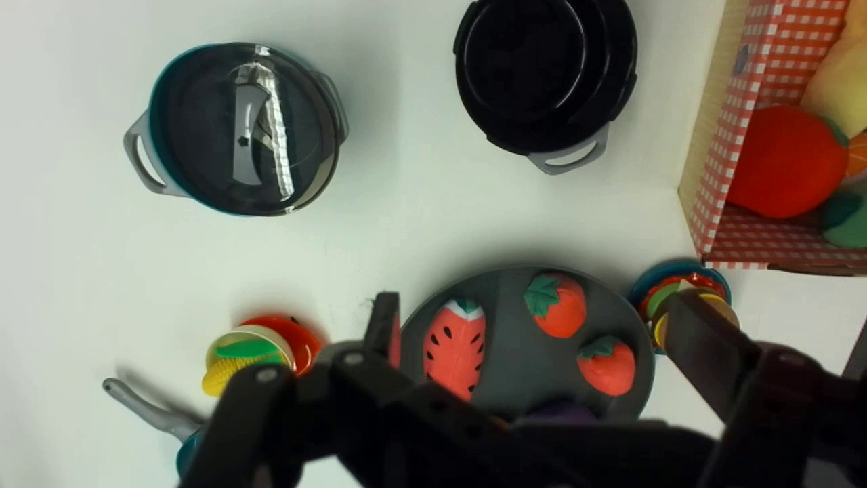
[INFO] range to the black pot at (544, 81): 15.2 in
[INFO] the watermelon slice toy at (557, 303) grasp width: 2.1 in
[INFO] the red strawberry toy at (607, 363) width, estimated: 1.9 in
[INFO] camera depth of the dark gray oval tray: 19.2 in
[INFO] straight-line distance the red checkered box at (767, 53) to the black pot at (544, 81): 5.7 in
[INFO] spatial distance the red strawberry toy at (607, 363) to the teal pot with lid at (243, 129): 13.8 in
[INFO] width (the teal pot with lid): 4.8 in
